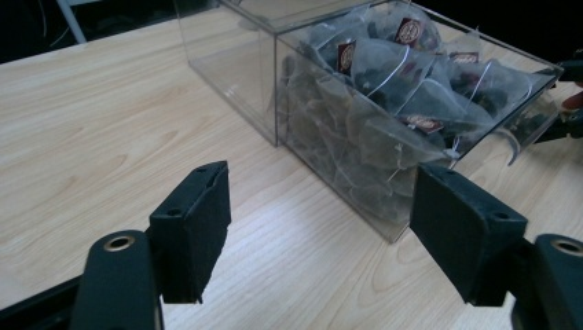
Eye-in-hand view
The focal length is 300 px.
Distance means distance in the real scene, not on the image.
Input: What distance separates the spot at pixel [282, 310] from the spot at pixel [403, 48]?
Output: Around 17.7 cm
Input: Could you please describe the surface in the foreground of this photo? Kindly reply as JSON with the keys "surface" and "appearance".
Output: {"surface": "tabletop", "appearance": "light wood grain"}
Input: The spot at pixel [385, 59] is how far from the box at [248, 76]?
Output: Around 12.4 cm
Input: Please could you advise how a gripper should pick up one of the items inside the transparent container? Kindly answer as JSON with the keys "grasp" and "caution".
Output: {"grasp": "Reach in from the open top and gently pinch one item by its mesh or tag.", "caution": "Use light force so the thin mesh does not tear, and avoid snagging the strings of neighbouring items."}
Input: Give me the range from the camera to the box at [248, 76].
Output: Around 25.7 cm
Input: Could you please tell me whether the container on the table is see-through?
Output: Yes, the container is see-through.
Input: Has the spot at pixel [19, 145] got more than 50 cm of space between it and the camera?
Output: No
